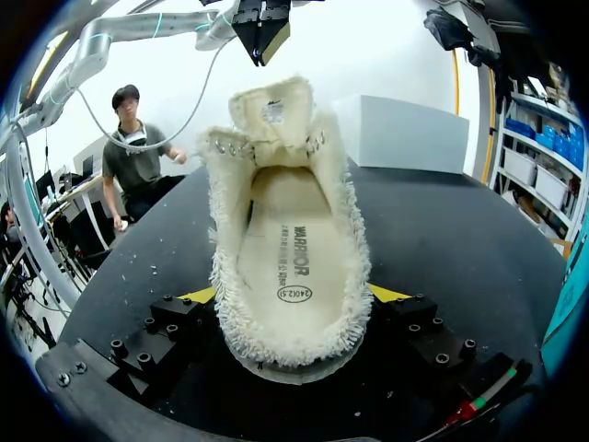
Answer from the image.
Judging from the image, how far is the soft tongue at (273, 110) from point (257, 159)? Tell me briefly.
It's about 1.9 inches.
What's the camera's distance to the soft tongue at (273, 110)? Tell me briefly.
That's 6.2 inches.
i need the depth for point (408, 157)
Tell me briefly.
Roughly 13.3 inches.
